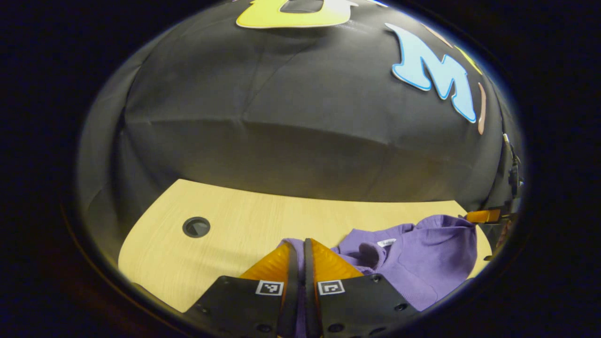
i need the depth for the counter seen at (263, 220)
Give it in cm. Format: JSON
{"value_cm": 27.6}
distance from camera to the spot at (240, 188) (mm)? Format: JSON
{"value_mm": 365}
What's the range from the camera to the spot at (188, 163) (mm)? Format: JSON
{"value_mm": 324}
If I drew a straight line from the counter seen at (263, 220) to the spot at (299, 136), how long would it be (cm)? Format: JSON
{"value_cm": 20.7}
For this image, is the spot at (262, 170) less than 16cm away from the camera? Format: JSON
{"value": false}
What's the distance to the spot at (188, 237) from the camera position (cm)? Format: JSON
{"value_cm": 18.2}
